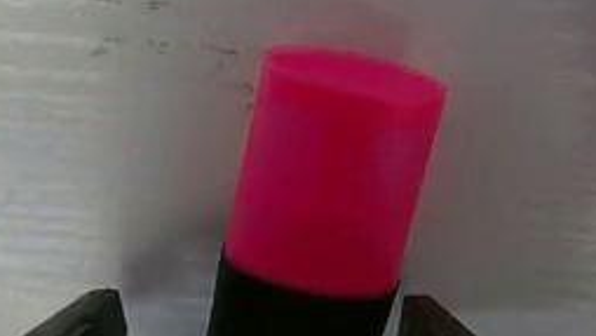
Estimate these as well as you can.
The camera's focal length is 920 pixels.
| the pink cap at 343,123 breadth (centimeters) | 2.5 |
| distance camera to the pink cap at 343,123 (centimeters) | 12.5 |
